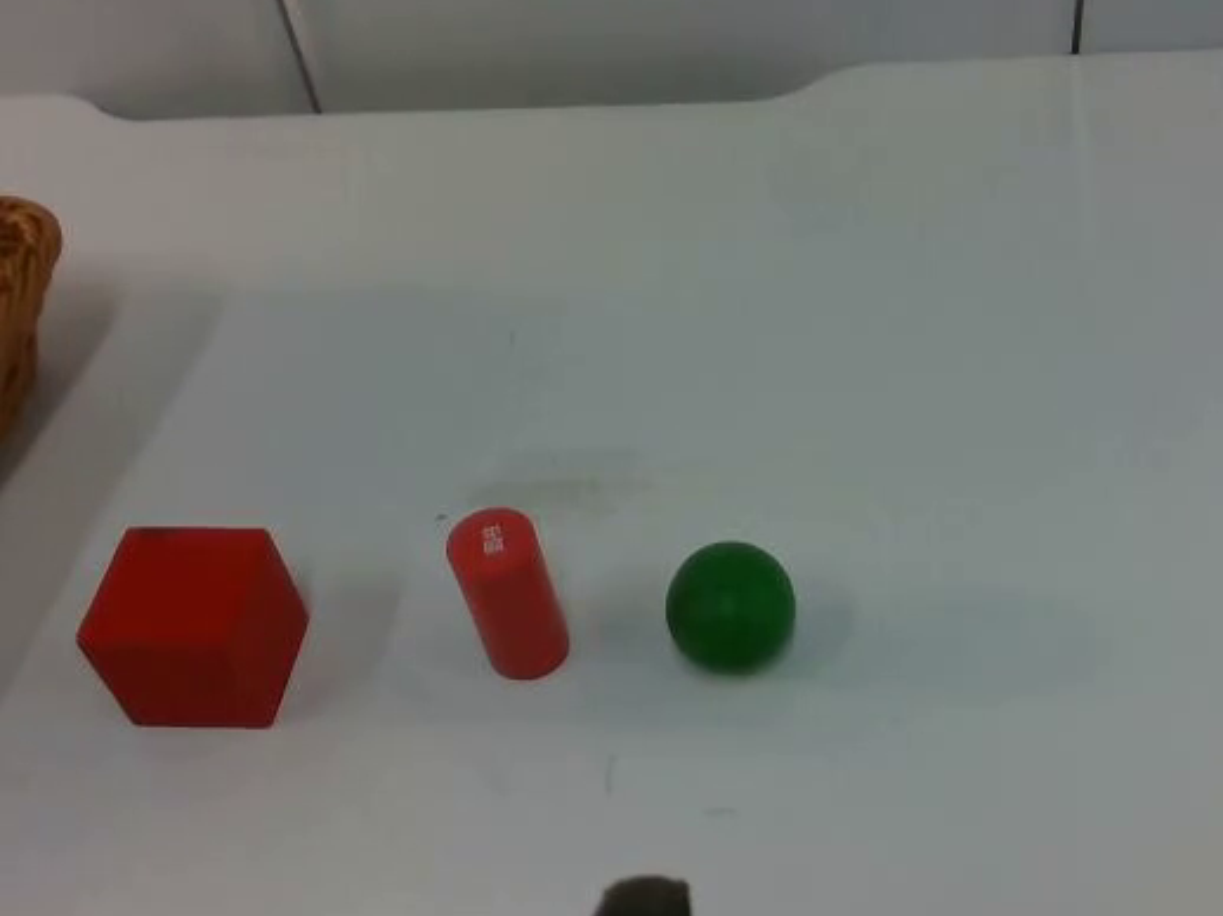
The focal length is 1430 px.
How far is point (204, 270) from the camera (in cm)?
65.8
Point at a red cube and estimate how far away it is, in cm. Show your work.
Location: (197, 626)
Opposite edges: (81, 623), (305, 631)
Apparent size = √((305 - 81)² + (631 - 623)²) = 224 px
Real size ≈ 7.3 cm
Depth = focal length × real size / apparent size = 1430 × 7.3 / 224 = 46.6 cm
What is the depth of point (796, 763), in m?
0.460
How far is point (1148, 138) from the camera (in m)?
0.669
